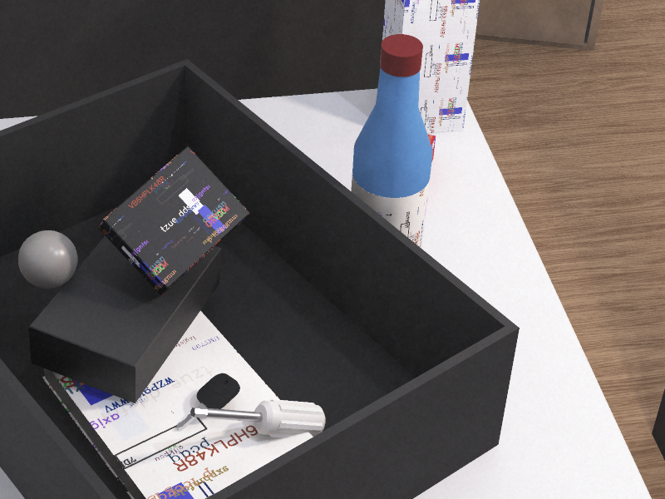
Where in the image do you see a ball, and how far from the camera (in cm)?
(47, 259), 98.1 cm

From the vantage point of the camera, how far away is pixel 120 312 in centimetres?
99.0

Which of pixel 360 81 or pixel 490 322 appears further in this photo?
pixel 360 81

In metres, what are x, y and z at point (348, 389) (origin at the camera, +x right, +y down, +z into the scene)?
(0.012, 0.106, 1.032)

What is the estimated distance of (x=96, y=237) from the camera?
1152mm

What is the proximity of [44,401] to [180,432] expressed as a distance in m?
0.119

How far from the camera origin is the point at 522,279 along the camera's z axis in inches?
44.81

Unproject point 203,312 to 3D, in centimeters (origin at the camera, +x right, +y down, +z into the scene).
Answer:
(-10.3, 5.0, 108.9)

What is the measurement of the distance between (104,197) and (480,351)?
410mm

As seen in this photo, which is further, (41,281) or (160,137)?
(160,137)

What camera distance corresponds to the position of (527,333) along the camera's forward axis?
1.090 m

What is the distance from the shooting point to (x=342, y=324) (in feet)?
3.558

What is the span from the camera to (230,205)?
1.008 m

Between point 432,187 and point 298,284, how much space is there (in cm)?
18.0

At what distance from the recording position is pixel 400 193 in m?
1.027

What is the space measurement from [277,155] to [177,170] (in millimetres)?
106

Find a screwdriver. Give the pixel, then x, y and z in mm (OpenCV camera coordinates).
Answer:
[273,417], at (-41, 117, 946)

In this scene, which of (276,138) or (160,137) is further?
(160,137)

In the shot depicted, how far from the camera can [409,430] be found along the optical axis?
2.958ft
